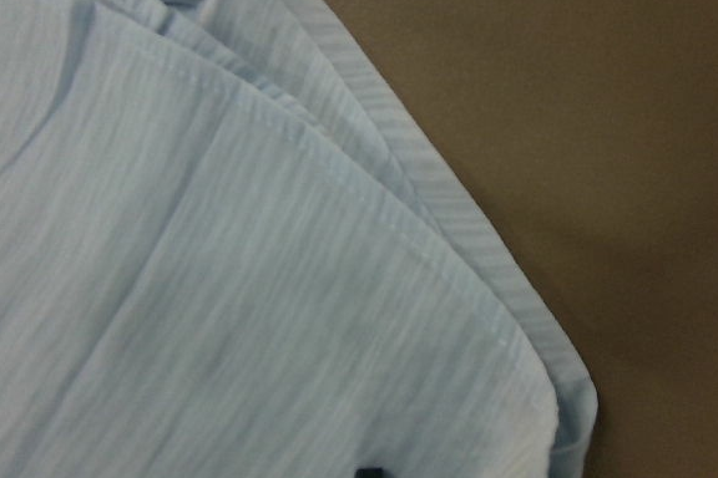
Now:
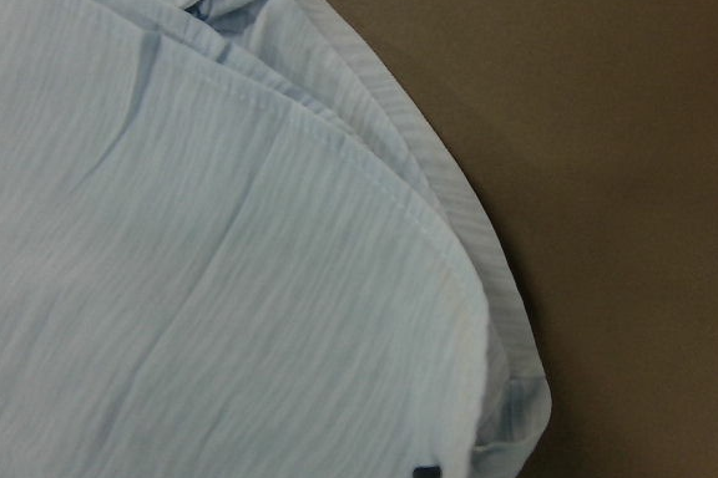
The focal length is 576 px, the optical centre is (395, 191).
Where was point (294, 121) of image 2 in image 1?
[244, 105]
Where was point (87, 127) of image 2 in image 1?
[7, 107]
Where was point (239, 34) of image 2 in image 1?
[195, 7]
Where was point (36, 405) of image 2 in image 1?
out of view
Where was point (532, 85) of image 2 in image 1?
[526, 72]
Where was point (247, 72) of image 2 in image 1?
[191, 46]
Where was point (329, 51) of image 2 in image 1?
[298, 31]
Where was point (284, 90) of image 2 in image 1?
[236, 69]
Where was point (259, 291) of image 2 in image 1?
[198, 306]
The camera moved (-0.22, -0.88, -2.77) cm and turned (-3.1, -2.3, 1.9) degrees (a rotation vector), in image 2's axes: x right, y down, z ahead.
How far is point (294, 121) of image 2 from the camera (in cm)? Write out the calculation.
In image 1: (244, 105)
Lens distortion: small
Without the rotation = (244, 105) rotated by (3.1, 2.3, -1.9) degrees = (264, 79)
Shift in y = 79 − 121 = -42 px
Pixels from centre = 79 − 191 = -112 px
Depth = (focal length × move down − pixels from centre × move ahead) ÷ shift = (576 × (-0.88) − (-112) × (-2.77)) ÷ (-42) = (-506.88 − 310.24) ÷ (-42) = -817.12 ÷ (-42) = 19.5 cm
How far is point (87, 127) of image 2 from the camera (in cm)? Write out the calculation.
In image 1: (7, 107)
Lens distortion: small
Without the rotation = (7, 107) rotated by (3.1, 2.3, -1.9) degrees = (34, 90)
Shift in x = 34 − 87 = -53 px
Pixels from centre = 34 − 395 = -361 px
Depth = (focal length × move right − pixels from centre × move ahead) ÷ shift = (576 × (-0.22) − (-361) × (-2.77)) ÷ (-53) = (-126.72 − 999.97) ÷ (-53) = -1126.69 ÷ (-53) = 21.3 cm
